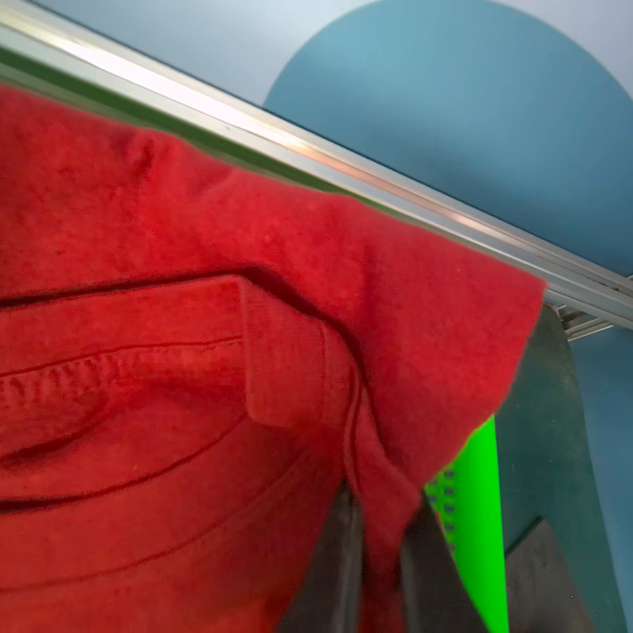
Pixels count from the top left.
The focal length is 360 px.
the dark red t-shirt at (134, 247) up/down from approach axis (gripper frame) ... up 0.05 m
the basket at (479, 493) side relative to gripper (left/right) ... right
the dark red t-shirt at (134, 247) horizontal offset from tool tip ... left 0.07 m
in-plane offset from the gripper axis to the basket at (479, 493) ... right 0.06 m, down 0.07 m
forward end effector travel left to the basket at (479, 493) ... 0.06 m
